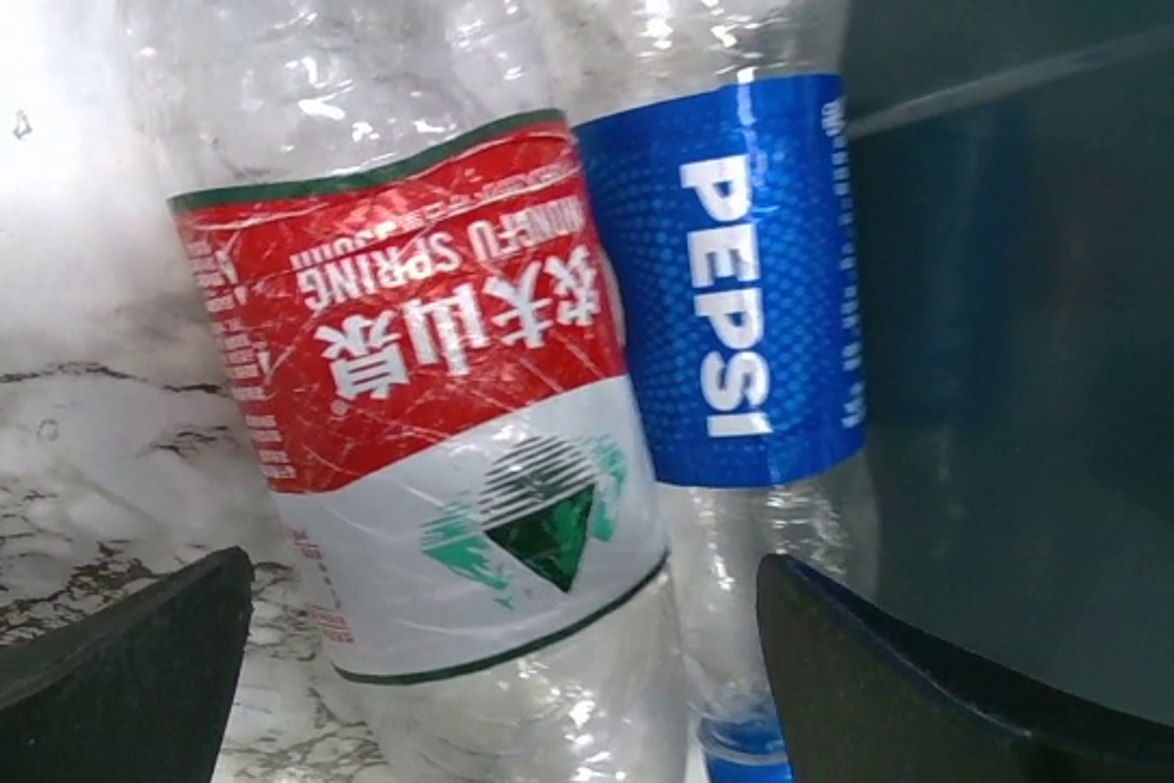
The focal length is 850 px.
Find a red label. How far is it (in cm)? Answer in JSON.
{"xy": [401, 303], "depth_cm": 12.5}
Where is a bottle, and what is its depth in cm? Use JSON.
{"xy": [368, 156], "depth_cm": 12.2}
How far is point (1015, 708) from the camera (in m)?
0.08
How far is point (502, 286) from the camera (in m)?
0.13
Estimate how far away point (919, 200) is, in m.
0.18
